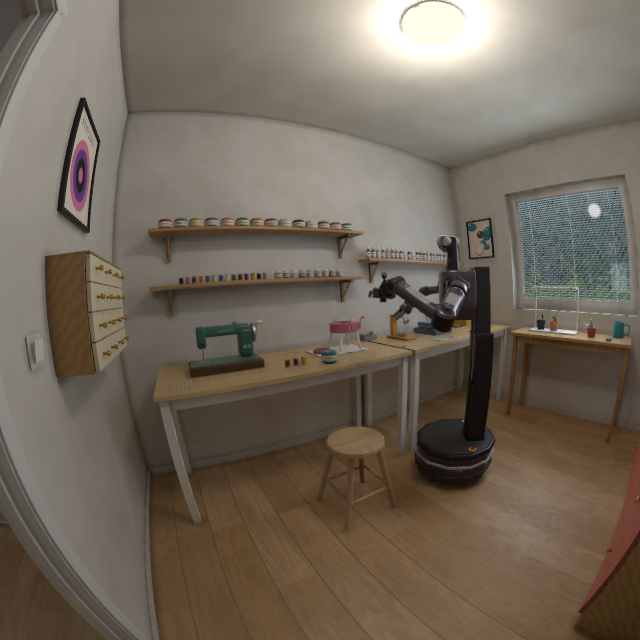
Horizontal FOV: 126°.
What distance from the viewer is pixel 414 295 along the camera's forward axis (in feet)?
3.927

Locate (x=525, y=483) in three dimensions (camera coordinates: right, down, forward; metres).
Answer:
(1.257, 1.000, 1.263)

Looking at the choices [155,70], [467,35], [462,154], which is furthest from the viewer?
[462,154]

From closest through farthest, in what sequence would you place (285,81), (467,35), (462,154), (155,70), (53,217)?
(53,217)
(467,35)
(155,70)
(285,81)
(462,154)

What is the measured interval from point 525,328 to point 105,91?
3484 mm

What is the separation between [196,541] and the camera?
1.075 meters

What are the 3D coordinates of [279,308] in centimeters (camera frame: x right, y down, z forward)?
(-28.4, -8.1, 202.1)

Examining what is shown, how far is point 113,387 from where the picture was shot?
1.253 meters

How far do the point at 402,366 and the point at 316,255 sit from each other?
101.3cm

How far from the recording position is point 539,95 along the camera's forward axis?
118.8cm

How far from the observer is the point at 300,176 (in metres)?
2.020

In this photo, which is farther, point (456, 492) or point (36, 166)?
point (456, 492)

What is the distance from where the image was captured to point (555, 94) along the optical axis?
3.629 ft

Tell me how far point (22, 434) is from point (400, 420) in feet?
6.398

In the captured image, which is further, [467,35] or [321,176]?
[321,176]

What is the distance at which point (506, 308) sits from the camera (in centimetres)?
251.2

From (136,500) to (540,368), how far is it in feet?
10.818

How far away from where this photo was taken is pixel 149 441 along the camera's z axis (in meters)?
1.620

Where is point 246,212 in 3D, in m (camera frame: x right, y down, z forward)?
(-0.504, -0.737, 1.856)

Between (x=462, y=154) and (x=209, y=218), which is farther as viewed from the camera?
(x=462, y=154)

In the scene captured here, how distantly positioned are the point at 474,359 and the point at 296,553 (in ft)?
4.517

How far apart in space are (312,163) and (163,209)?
46.38 inches

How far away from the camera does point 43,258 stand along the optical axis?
552mm
